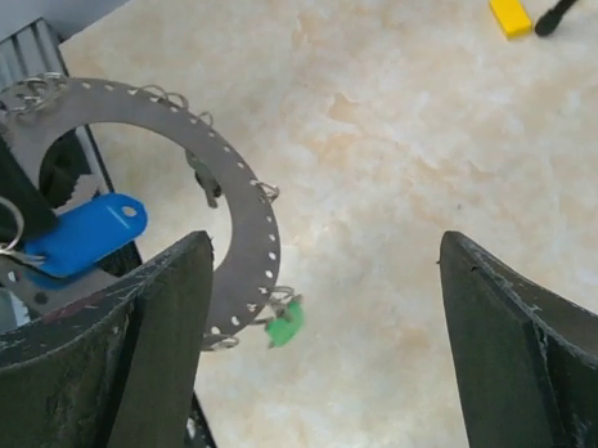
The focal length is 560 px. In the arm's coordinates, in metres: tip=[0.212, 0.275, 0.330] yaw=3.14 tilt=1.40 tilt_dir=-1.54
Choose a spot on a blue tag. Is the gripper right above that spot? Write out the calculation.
Blue tag: at (103, 223)
Where the gripper would land: (423, 399)
Error right in the picture ≈ -0.092 m
Error up in the picture ≈ 0.028 m
Picture right, in the arm's axes = (cos(yaw), sin(yaw)) = (cos(3.14), sin(3.14)) = (-1.000, 0.002)
Picture up, in the arm's axes = (-sin(yaw), cos(yaw)) = (-0.002, -1.000)
Move = error right × picture right + error up × picture up = -0.092 × (-1.000, 0.002) + 0.028 × (-0.002, -1.000) = (0.092, -0.028) m
Target = tip + move = (0.212, 0.275) + (0.092, -0.028) = (0.304, 0.247) m
Length of the move = √(0.092² + (-0.028)²) = 0.096 m
Lined up (within 0.02 m)? 0.096 ≥ 0.02, so no
